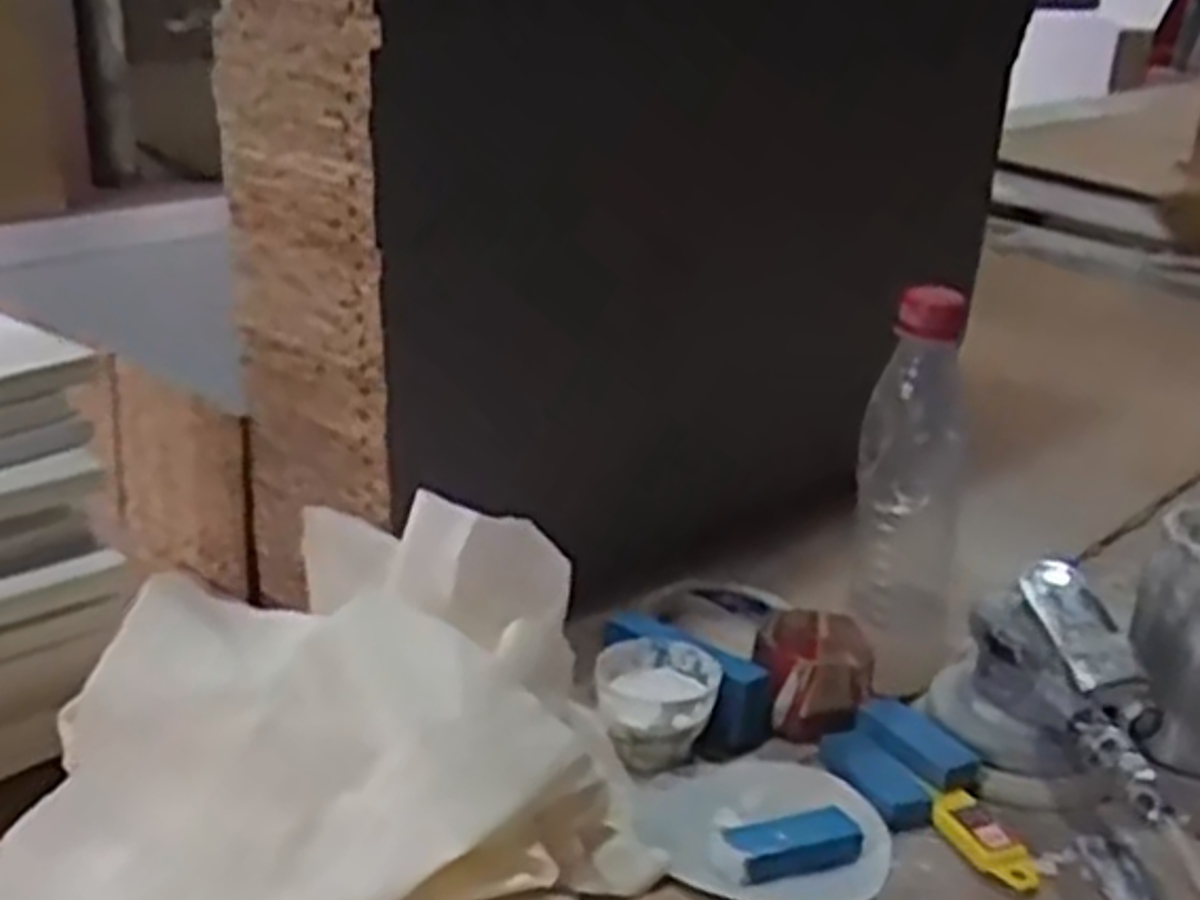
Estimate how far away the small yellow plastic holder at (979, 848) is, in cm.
64.3
